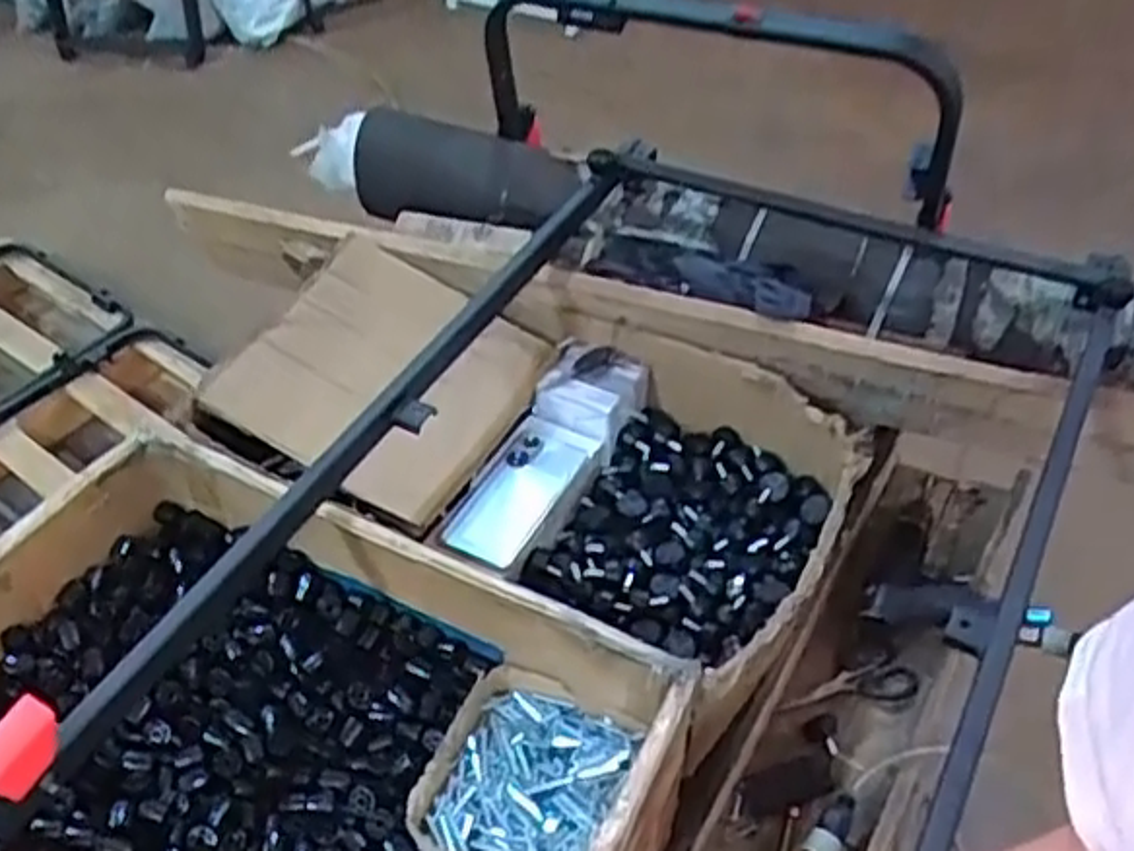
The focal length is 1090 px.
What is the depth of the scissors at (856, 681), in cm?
95.2
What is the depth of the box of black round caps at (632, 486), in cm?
95.1
